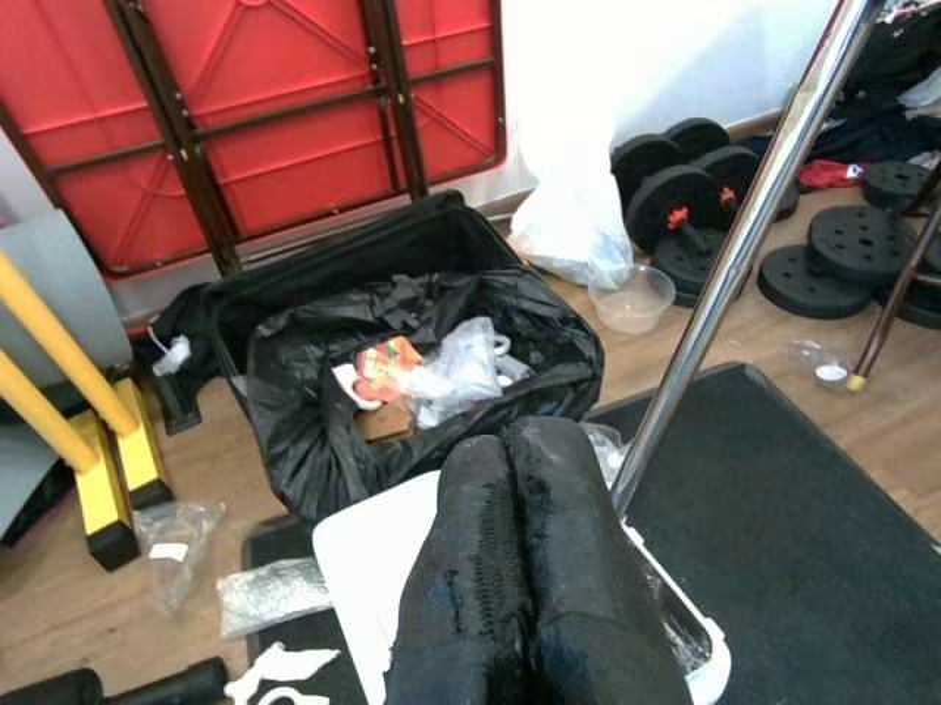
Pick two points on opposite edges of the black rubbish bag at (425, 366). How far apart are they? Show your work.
Physical size ≈ 49.0 cm
Opposite edges: (255, 434), (571, 309)
Apparent size = √((571 - 255)² + (434 - 309)²) = 340 px
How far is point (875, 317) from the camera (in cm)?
117.8
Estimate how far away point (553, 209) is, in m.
1.277
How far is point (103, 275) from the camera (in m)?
1.088
